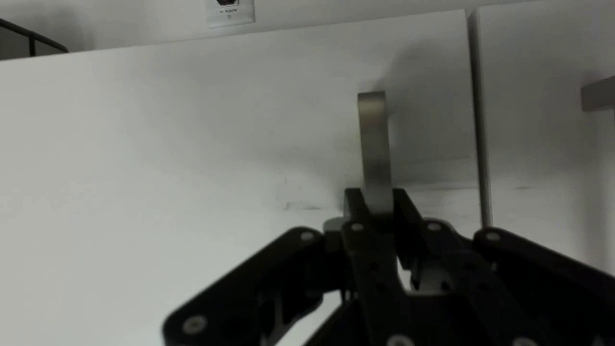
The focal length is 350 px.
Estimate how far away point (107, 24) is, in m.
0.548
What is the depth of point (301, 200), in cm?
19.2
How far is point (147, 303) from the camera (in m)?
0.209
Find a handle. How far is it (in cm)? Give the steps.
Location: (375, 146)
Endpoints: (371, 92), (379, 213)
Span in pixels = sqrt((379 - 371)^2 + (213 - 92)^2) = 121 px
Actual span: about 5.1 cm
Depth = focal length * actual span / span in pixels = 350 * 5.1 / 121 = 14.8 cm
